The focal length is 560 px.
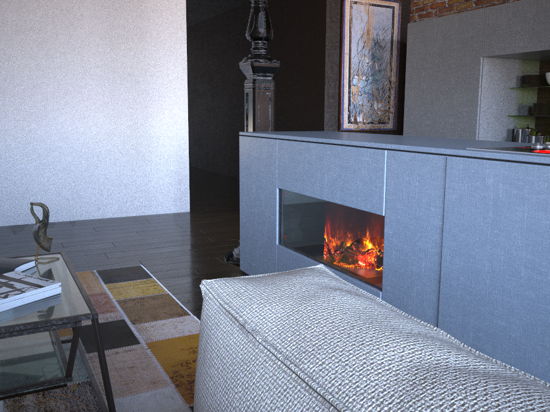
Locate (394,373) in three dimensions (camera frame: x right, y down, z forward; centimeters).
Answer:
(14, 19, 65)

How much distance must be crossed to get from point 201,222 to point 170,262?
4.35 ft

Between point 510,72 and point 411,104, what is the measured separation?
94cm

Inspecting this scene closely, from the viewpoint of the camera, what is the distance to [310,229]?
262 centimetres

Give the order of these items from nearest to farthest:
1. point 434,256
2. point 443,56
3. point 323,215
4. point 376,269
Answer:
point 434,256 → point 376,269 → point 323,215 → point 443,56

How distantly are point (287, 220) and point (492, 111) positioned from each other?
8.80 feet

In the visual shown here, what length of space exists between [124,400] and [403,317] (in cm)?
132

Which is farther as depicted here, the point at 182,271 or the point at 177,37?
the point at 177,37

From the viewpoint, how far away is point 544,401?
22.4 inches

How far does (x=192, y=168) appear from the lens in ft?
31.4

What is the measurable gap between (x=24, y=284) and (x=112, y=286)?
1.40m

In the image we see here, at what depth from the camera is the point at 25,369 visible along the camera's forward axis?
1.66 metres

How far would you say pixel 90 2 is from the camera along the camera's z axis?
4.74m

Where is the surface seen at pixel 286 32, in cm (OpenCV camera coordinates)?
(13, -205, 657)

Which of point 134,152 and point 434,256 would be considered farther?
point 134,152

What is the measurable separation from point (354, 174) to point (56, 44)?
136 inches

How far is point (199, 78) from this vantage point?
932cm

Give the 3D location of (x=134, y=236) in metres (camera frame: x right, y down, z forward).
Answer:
(-1.08, 0.23, 4.33)

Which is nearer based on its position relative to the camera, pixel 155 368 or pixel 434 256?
pixel 434 256

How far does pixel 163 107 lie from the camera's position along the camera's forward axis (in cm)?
515

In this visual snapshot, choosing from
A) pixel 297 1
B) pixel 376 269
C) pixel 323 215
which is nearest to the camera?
pixel 376 269

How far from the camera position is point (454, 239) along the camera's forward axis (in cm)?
177

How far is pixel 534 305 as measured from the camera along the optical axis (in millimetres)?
1512
